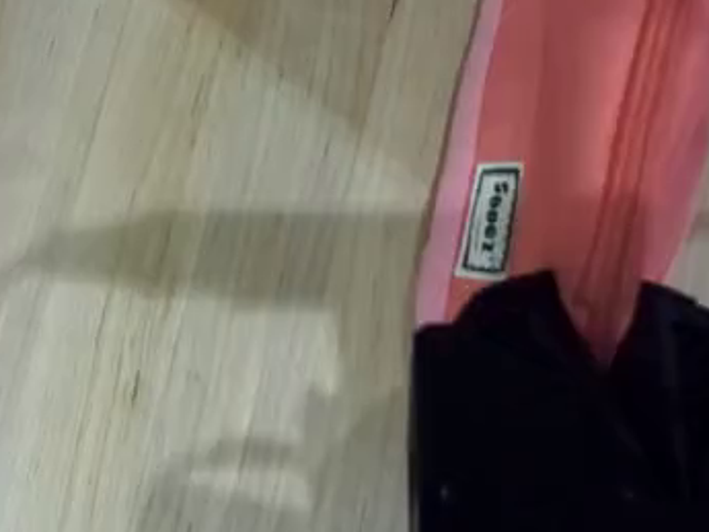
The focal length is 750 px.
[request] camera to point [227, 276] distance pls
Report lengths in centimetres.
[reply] It's roughly 26.4 centimetres from the lens.
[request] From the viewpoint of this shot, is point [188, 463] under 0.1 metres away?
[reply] Nope
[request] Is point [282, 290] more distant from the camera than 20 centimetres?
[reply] Yep
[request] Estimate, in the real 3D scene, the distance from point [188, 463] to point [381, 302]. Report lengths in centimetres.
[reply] About 8.5 centimetres.
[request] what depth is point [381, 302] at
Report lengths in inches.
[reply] I'd say 10.5 inches.
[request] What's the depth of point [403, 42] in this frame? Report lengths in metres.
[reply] About 0.272 metres from the camera.
